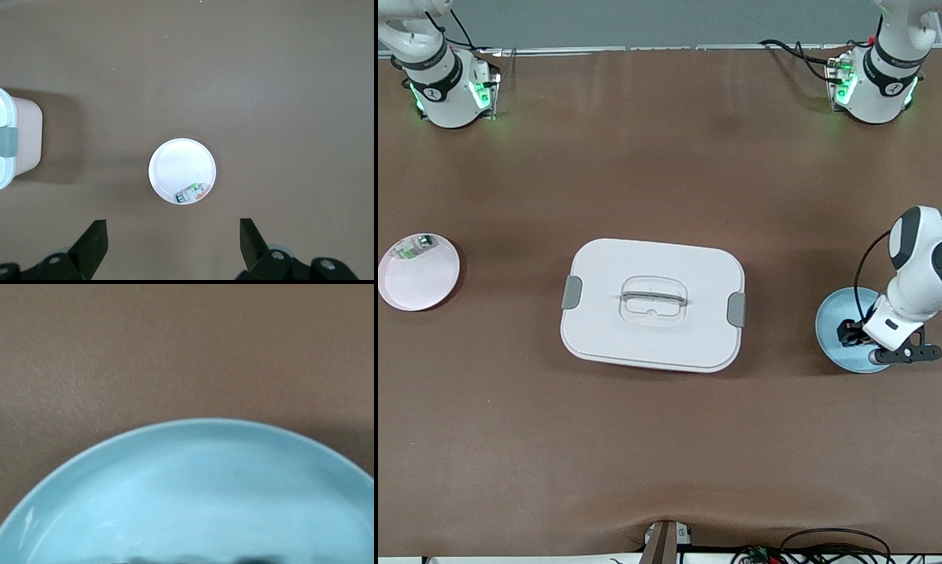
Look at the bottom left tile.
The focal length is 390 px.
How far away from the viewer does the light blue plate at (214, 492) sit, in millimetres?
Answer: around 156mm
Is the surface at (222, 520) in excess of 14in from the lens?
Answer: no
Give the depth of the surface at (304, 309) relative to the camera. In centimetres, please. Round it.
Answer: around 16cm
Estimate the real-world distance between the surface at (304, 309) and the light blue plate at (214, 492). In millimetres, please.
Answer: around 85mm
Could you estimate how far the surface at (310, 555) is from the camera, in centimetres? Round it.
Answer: around 15cm
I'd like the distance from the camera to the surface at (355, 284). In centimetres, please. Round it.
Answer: around 16cm
